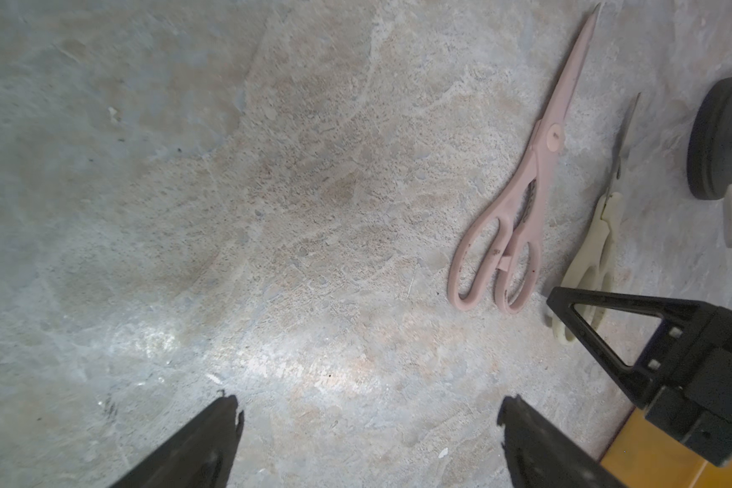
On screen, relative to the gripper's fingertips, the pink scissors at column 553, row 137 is higher.
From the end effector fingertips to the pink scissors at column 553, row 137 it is 7.6in.
